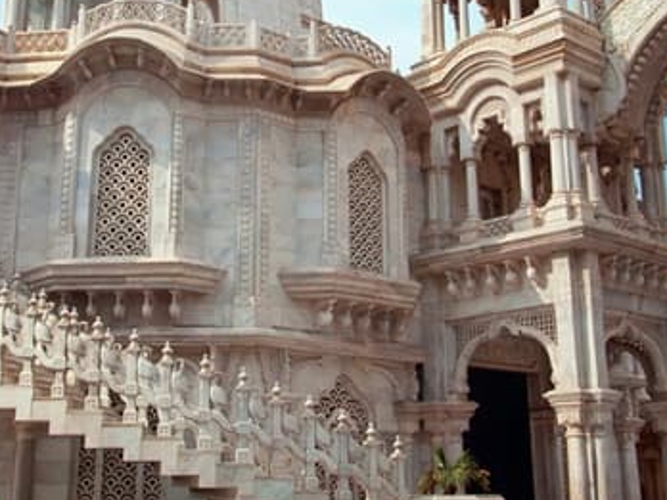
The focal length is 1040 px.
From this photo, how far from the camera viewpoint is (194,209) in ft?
50.5

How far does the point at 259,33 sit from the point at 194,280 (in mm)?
4226

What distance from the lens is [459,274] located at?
17.2 metres

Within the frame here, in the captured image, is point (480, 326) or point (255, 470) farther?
point (480, 326)

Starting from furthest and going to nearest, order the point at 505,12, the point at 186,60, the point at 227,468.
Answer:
the point at 505,12, the point at 186,60, the point at 227,468

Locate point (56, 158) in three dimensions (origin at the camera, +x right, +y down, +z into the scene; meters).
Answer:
(-4.21, -1.40, 15.78)

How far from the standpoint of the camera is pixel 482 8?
67.3ft

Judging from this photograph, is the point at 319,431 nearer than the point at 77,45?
Yes

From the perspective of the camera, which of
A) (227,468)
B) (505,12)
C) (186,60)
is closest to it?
(227,468)

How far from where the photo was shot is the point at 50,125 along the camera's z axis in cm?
1595

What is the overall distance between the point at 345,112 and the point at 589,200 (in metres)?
4.04

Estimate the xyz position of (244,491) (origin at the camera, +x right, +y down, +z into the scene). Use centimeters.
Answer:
(-94, 254, 1120)

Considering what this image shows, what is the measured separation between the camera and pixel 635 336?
16.9 m

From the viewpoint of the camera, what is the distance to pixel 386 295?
16.0 metres

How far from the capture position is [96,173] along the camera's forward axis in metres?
15.3

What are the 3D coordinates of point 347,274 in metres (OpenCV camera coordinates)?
(0.21, 0.36, 15.55)

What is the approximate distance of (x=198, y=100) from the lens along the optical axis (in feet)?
51.7

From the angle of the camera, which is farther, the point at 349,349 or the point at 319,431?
the point at 349,349

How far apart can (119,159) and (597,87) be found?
7.86 meters

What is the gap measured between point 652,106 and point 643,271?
3007mm

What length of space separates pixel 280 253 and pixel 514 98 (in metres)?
4.74

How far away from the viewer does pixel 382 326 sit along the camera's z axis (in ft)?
54.4

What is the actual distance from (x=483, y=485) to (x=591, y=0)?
30.4 ft
